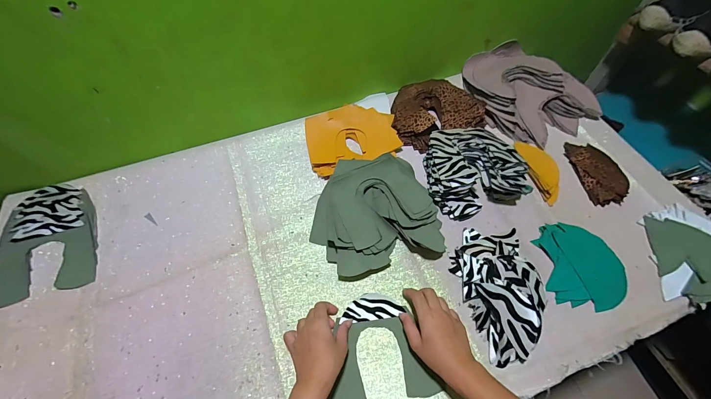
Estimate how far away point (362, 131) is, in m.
0.646
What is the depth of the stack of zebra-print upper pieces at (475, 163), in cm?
59.6
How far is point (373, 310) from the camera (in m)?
0.491
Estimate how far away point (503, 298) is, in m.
0.457
